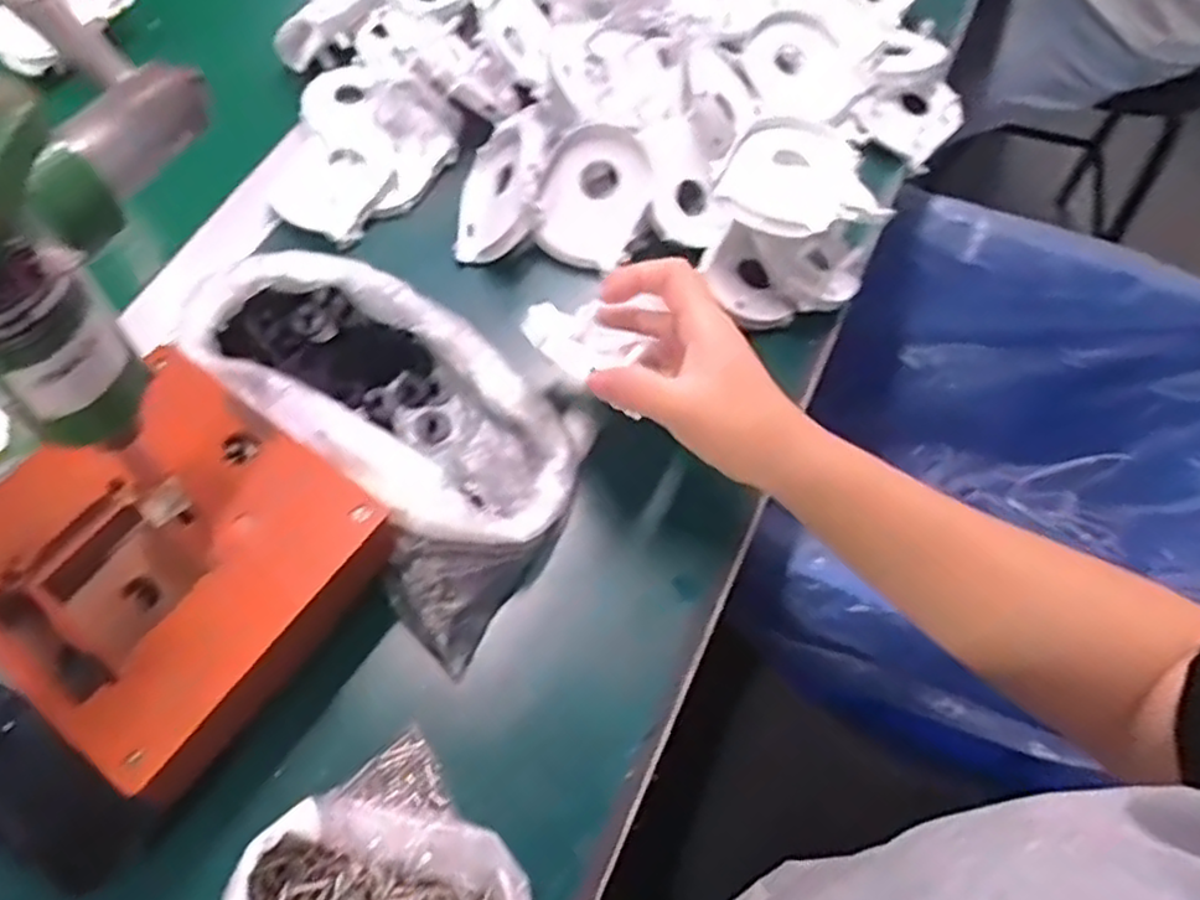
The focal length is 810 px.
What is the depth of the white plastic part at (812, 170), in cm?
46.2
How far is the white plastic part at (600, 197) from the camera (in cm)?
50.8
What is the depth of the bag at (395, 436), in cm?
43.7
